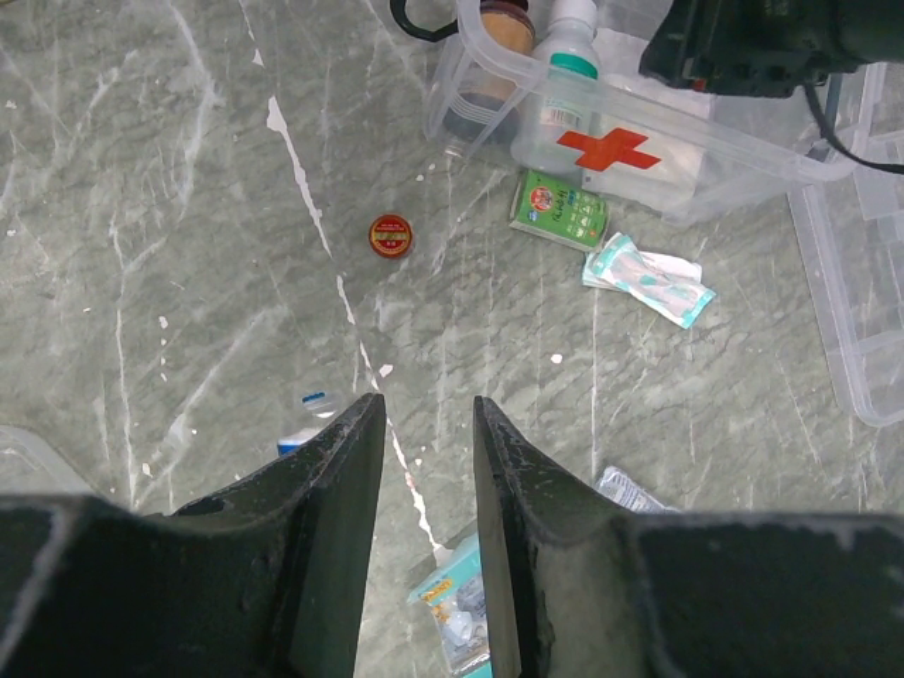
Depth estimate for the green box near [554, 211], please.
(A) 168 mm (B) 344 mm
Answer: (B)
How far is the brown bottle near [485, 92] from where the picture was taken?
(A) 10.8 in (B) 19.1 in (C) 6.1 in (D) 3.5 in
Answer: (A)
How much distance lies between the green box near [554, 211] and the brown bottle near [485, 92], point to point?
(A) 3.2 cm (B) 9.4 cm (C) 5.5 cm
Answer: (B)
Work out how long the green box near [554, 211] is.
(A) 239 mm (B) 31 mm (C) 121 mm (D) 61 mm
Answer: (D)
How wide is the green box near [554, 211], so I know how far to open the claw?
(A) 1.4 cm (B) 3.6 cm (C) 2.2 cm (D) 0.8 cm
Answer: (B)
